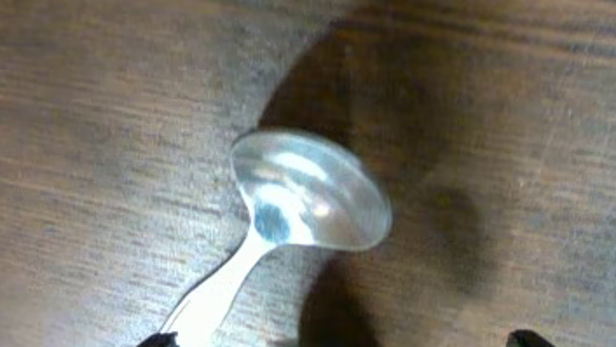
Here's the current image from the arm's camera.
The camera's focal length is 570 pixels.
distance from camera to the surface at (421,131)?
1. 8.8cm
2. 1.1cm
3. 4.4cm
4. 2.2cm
1

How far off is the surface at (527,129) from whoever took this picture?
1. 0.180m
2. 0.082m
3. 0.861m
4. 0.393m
2

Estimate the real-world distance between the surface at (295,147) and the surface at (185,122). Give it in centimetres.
2.4cm.

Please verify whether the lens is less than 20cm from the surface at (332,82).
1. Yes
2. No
1

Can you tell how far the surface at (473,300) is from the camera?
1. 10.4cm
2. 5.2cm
1

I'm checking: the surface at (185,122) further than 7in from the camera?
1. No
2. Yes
1

